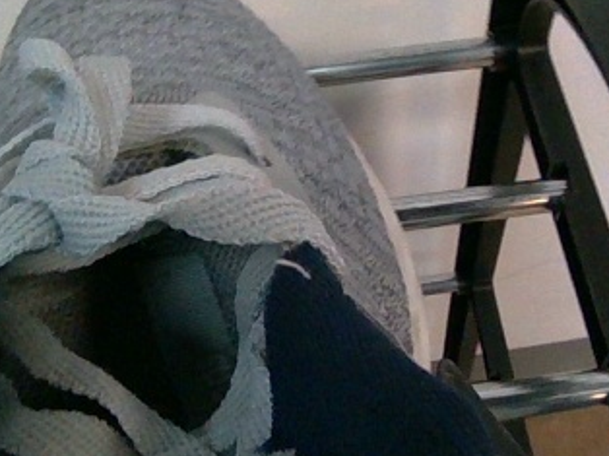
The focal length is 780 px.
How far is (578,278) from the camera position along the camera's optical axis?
0.608 feet

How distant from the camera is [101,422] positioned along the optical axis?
0.353 ft

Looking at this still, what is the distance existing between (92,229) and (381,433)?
51 millimetres

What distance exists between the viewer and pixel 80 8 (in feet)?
0.571

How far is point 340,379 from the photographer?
3.06 inches

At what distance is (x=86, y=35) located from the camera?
17.0cm

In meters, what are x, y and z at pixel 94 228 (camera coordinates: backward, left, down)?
(-0.104, 0.028, 0.000)

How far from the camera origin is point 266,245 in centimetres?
10.3

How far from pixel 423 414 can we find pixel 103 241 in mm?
52

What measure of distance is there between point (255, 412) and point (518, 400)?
0.087m

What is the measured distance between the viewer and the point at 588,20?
6.18 inches

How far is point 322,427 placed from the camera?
3.03 inches

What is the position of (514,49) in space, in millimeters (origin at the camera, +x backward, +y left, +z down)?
(-210, -58, -50)

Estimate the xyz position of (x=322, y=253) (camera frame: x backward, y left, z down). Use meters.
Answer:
(-0.099, -0.002, 0.003)

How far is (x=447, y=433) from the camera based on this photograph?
0.069 m
